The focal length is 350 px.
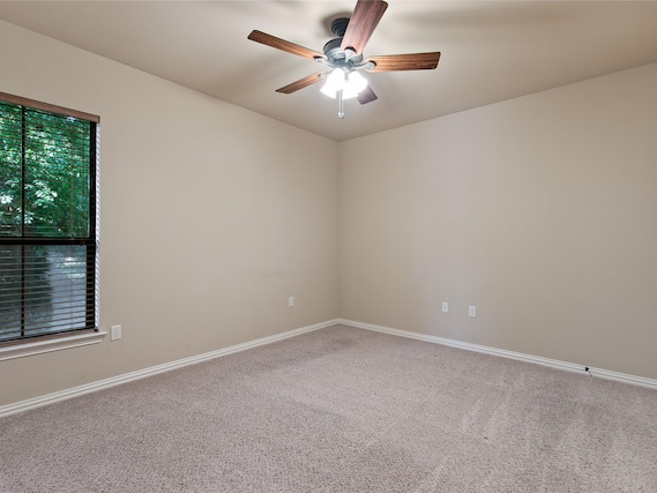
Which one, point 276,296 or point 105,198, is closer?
point 105,198

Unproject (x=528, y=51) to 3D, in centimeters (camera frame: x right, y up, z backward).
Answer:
(152, 149, -264)

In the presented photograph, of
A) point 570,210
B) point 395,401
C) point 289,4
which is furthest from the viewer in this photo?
point 570,210

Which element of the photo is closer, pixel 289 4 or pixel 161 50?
pixel 289 4

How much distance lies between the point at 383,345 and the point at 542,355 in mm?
1566

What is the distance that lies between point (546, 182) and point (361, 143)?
2.36 metres

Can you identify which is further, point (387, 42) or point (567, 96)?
point (567, 96)

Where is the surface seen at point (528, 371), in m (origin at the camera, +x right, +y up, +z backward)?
(1.82, -1.13, -3.15)

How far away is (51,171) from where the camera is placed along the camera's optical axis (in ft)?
8.66

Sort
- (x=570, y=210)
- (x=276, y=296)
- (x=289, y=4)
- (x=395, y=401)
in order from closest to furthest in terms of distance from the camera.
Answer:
(x=289, y=4), (x=395, y=401), (x=570, y=210), (x=276, y=296)

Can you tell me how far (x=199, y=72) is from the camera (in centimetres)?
307

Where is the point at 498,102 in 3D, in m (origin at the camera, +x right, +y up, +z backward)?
(1.75, 1.49, -3.57)

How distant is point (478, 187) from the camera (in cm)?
375

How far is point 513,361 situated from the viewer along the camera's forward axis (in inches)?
134

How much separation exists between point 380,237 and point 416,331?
1279mm

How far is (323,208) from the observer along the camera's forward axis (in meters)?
4.87

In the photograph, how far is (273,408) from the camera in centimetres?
248

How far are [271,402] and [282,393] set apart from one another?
16 cm

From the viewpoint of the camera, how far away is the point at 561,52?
2.64 meters

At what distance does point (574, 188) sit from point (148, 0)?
3622 mm

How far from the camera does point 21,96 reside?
2.50 metres

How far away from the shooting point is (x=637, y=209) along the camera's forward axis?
2.85 m

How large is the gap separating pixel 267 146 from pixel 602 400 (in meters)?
3.92
